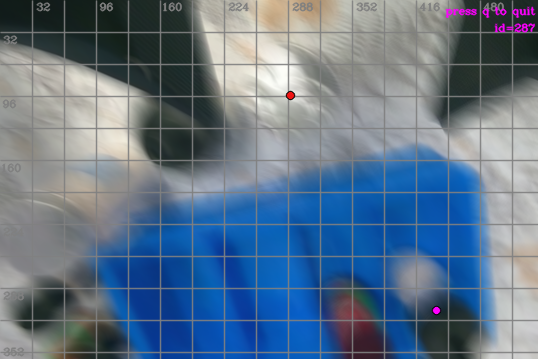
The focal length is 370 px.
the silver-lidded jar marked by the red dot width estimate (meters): 0.056
